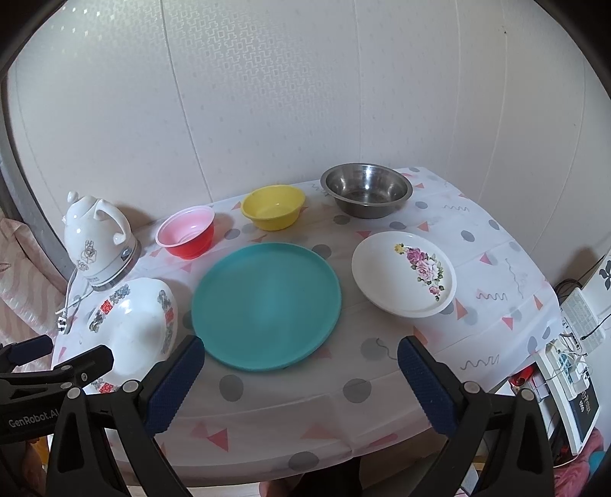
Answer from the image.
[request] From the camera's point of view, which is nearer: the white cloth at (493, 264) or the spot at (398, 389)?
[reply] The spot at (398, 389) is nearer.
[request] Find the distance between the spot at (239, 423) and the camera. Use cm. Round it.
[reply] I'd estimate 19 cm.
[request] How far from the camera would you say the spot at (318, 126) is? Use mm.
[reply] Depth: 465 mm.
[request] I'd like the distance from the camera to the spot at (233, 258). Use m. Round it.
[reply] Maybe 0.36 m.
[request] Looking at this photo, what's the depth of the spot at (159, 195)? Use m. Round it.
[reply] Somewhere near 0.45 m.
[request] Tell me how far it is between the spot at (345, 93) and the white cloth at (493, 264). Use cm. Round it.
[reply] That's roughly 46 cm.
